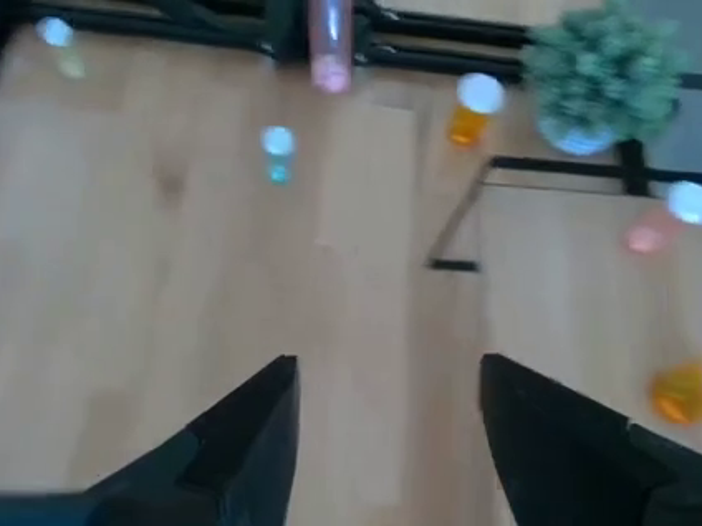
Question: To move the orange white-capped bottle at (689, 209) away from the middle of the image, do I slide it left or right?
Answer: right

Question: Would the orange white-capped bottle at (689, 209) have to move rightward in the picture to reach its centre?
Answer: no

